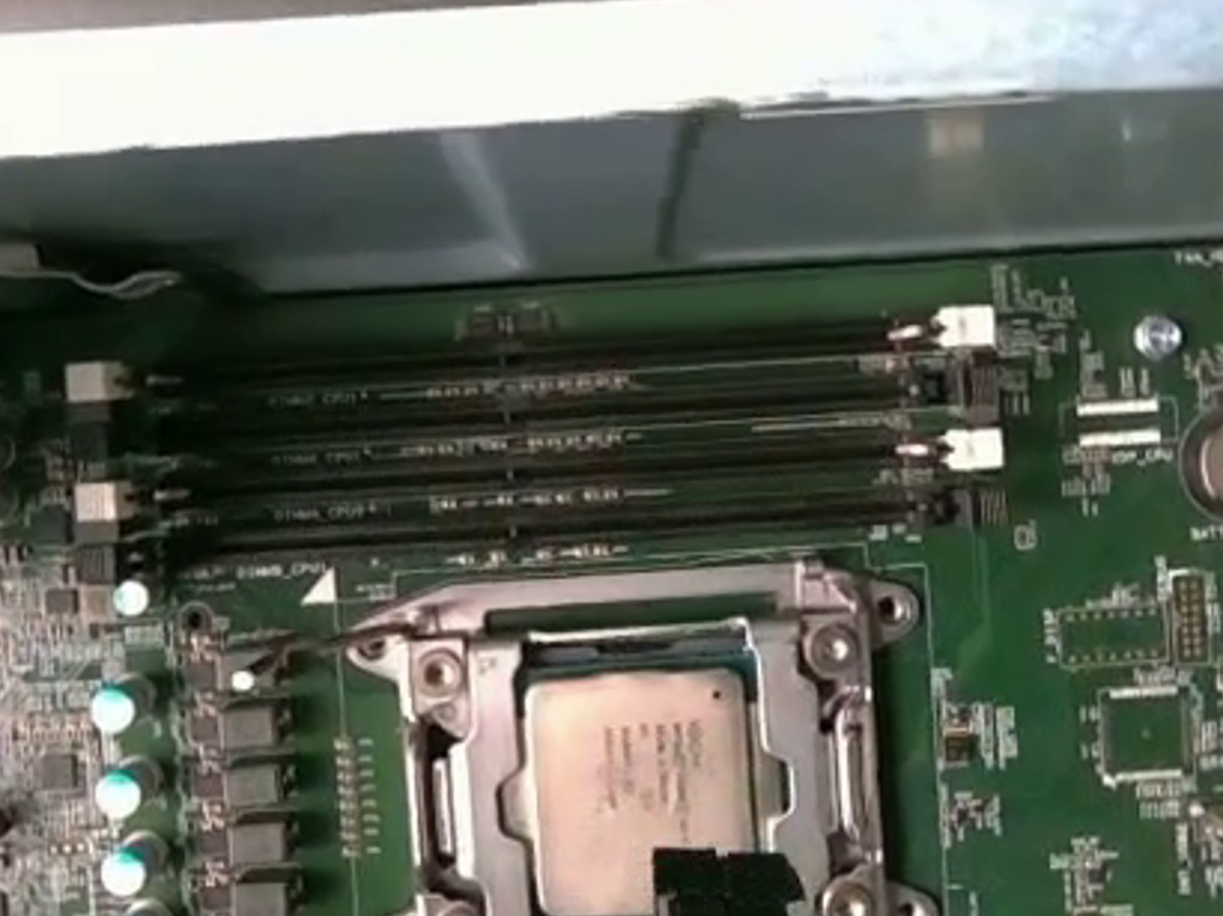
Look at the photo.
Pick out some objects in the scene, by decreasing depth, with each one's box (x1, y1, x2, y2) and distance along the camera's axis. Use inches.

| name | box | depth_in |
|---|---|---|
| silver cylindrical capacitor | [89, 674, 155, 737] | 8.0 |
| silver cylindrical capacitor | [98, 829, 170, 901] | 8.0 |
| silver cylindrical capacitor | [92, 755, 164, 824] | 8.0 |

